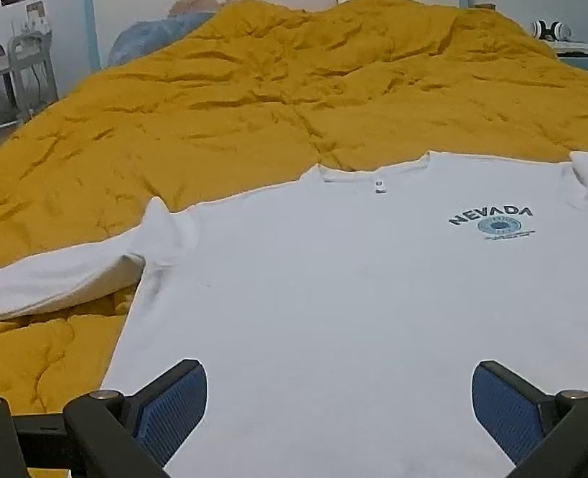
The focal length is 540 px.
[INFO] the mustard-yellow quilted bedspread at (x=306, y=106) camera depth: 106.6 cm
[INFO] lens-to-surface at (x=98, y=99) distance: 131.9 cm
[INFO] lens-to-surface at (x=510, y=181) distance: 63.5 cm
